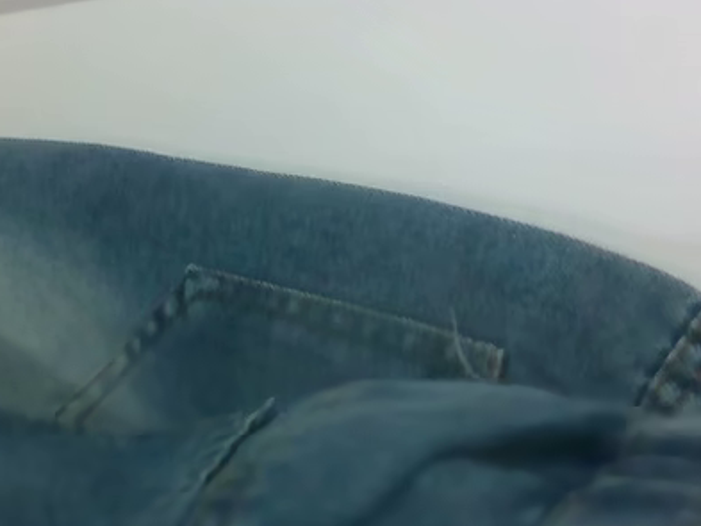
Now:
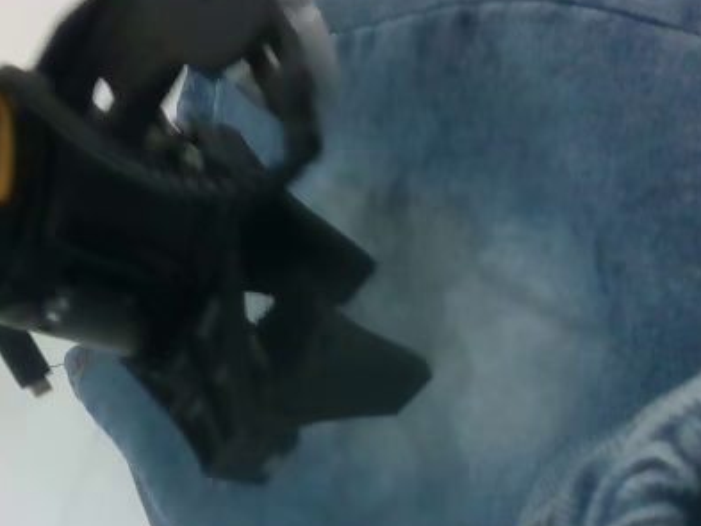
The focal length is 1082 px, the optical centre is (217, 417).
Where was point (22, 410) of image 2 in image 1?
out of view
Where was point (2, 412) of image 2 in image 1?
out of view
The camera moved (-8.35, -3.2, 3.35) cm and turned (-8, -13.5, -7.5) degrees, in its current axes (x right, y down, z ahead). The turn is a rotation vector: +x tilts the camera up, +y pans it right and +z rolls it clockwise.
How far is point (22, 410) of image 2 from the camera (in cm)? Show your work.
Same point in image 1: out of view, so can't triangulate
Estimated depth ~ 58.2 cm
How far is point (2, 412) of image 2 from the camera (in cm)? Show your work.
Same point in image 1: out of view, so can't triangulate
Estimated depth ~ 59.4 cm
